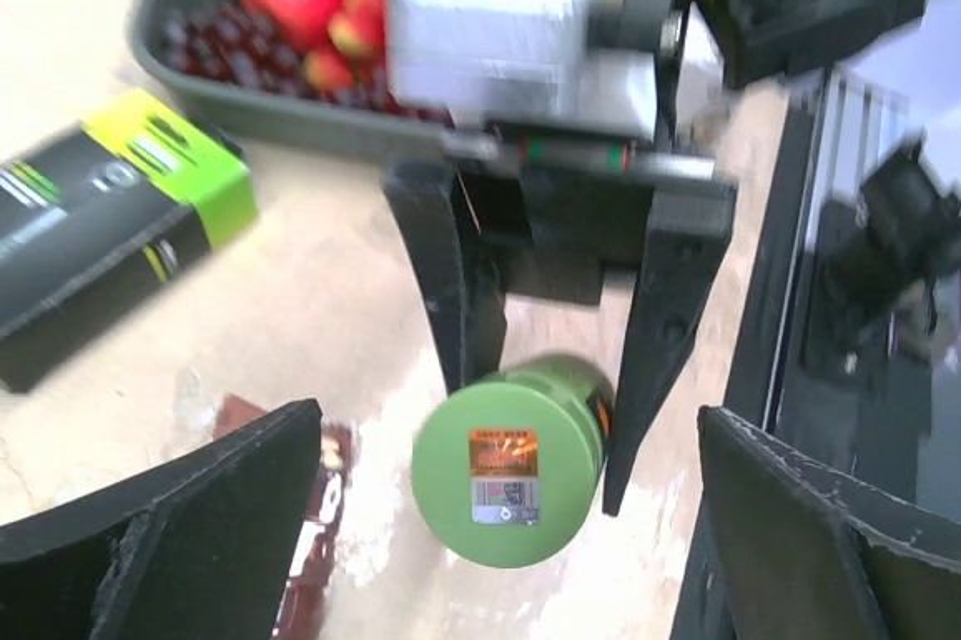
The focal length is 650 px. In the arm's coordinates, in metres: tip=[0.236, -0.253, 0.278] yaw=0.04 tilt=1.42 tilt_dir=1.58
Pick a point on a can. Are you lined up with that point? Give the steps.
Can: at (507, 462)
Where the gripper would land if lowered vertically: (440, 604)
Offset right in the picture ≈ 0.007 m
Offset up in the picture ≈ 0.007 m
Picture right, in the arm's axes = (cos(yaw), sin(yaw)) = (cos(0.04), sin(0.04)) = (0.999, 0.040)
Picture up, in the arm's axes = (-sin(yaw), cos(yaw)) = (-0.040, 0.999)
Move = offset right × picture right + offset up × picture up = 0.007 × (0.999, 0.040) + 0.007 × (-0.040, 0.999) = (0.007, 0.007) m
New position = tip + move = (0.236, -0.253) + (0.007, 0.007) = (0.243, -0.246) m
Distance to move = √(0.007² + 0.007²) = 0.010 m
Lined up (within 0.02 m)? 0.010 < 0.02, so yes
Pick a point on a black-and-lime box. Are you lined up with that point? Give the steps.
Black-and-lime box: at (135, 193)
Where the gripper would land if lowered vertically: (440, 604)
Offset right in the picture ≈ -0.206 m
Offset up in the picture ≈ 0.216 m
Picture right, in the arm's axes = (cos(yaw), sin(yaw)) = (cos(0.04), sin(0.04)) = (0.999, 0.040)
Picture up, in the arm's axes = (-sin(yaw), cos(yaw)) = (-0.040, 0.999)
Move = offset right × picture right + offset up × picture up = -0.206 × (0.999, 0.040) + 0.216 × (-0.040, 0.999) = (-0.214, 0.208) m
New position = tip + move = (0.236, -0.253) + (-0.214, 0.208) = (0.022, -0.045) m
Distance to move = √((-0.214)² + 0.208²) = 0.298 m
Lined up (within 0.02 m)? 0.298 ≥ 0.02, so no
